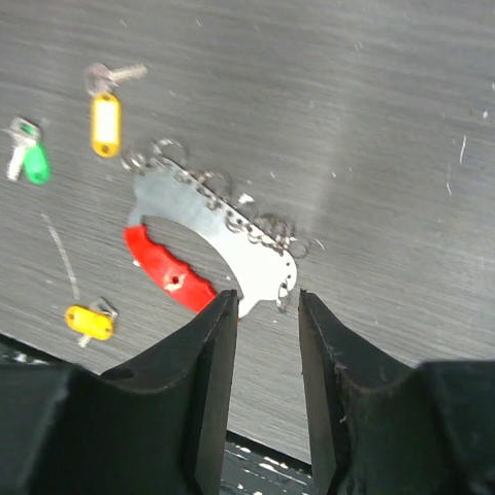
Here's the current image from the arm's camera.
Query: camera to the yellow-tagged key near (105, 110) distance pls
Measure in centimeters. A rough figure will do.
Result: 31 centimeters
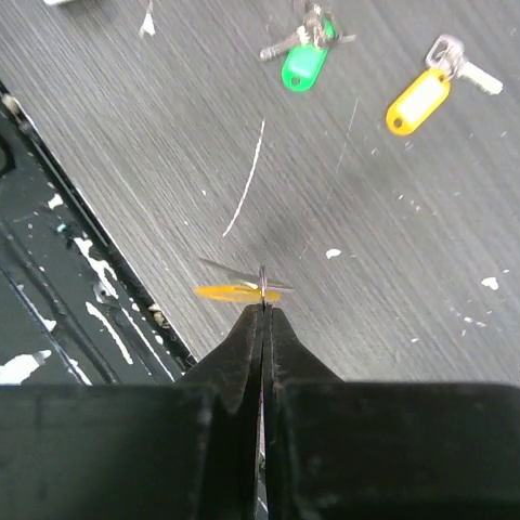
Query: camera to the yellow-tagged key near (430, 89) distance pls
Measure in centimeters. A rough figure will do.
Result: 27 centimeters
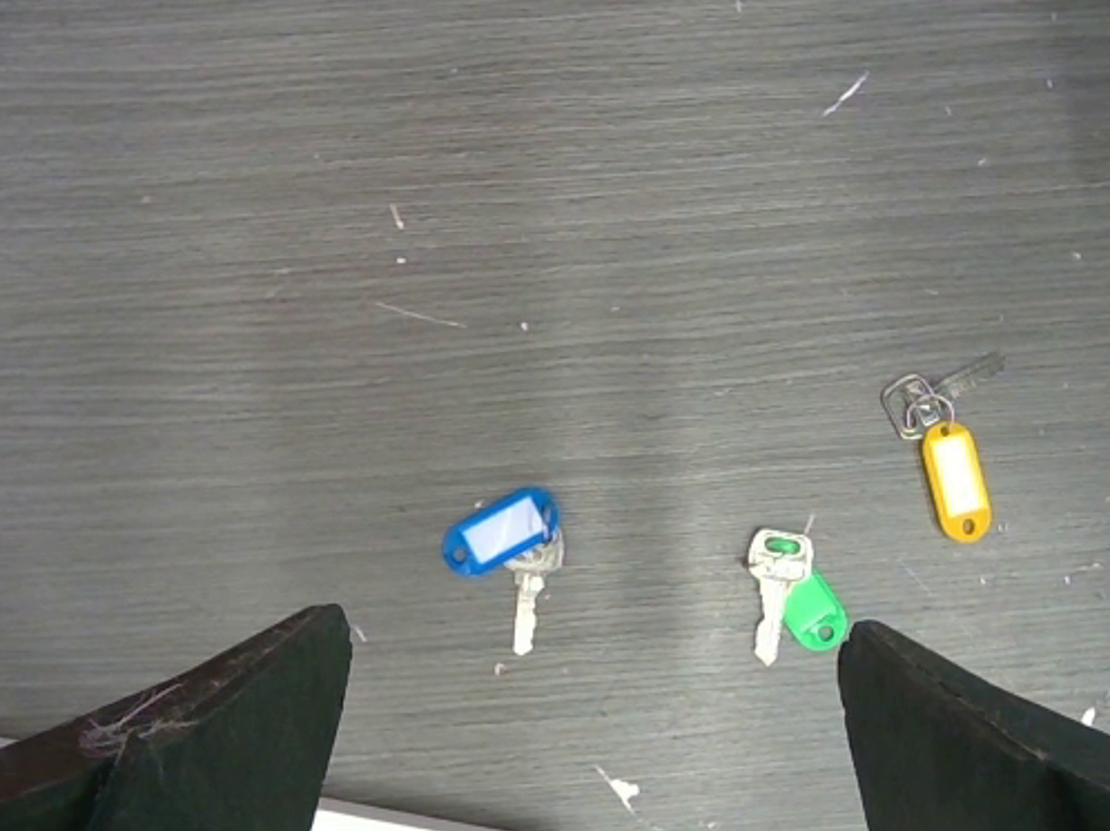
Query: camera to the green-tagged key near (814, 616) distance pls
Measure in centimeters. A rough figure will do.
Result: 35 centimeters
